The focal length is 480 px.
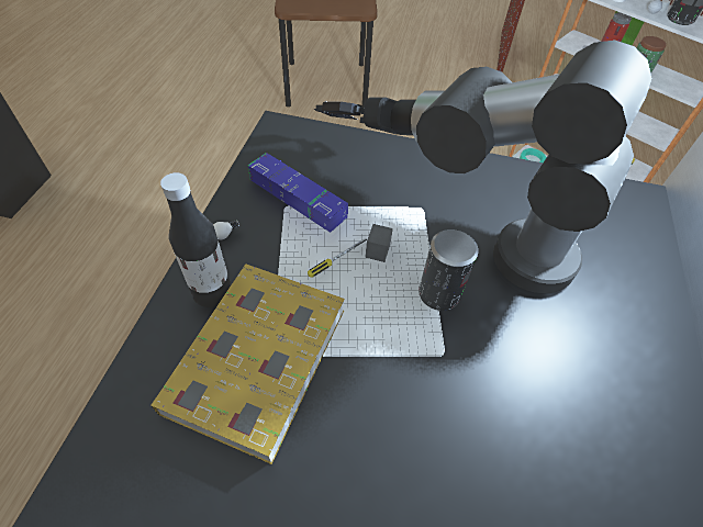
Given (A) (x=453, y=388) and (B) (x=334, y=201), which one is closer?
(A) (x=453, y=388)

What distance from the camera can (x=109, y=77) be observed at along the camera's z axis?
2484 mm

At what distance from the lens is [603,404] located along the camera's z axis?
0.662 m

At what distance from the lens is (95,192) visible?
6.518 feet

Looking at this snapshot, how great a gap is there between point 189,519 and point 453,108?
0.590m

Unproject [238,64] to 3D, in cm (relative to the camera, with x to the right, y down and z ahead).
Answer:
(-60.9, -107.7, 260.2)

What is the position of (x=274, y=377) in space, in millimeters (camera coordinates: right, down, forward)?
(-102, 149, 631)

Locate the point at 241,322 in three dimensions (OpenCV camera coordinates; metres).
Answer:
(-0.156, 0.083, 0.679)

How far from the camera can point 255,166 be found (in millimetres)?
870

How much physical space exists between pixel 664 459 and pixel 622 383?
10.5 cm

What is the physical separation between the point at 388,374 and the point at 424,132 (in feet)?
1.118

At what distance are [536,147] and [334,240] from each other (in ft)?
5.837

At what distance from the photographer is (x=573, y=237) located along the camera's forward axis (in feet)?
2.319

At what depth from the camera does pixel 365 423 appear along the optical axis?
0.634m

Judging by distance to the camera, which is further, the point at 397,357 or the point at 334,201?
the point at 334,201

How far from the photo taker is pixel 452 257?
652mm

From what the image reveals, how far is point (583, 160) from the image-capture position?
0.580 m

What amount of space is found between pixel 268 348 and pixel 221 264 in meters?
0.139

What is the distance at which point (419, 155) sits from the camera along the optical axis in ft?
3.160

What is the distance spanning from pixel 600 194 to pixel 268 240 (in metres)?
0.502
